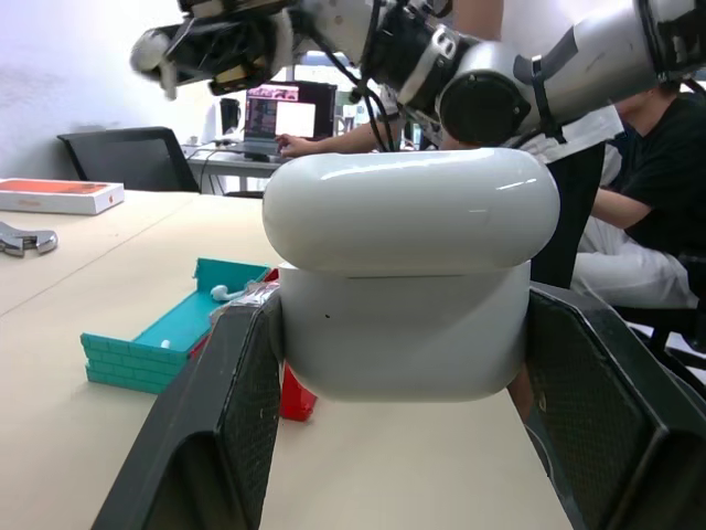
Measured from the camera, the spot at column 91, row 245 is 0.526 m away.
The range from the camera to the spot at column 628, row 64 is 0.292 m.
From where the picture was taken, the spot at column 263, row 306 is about 0.086 m away.
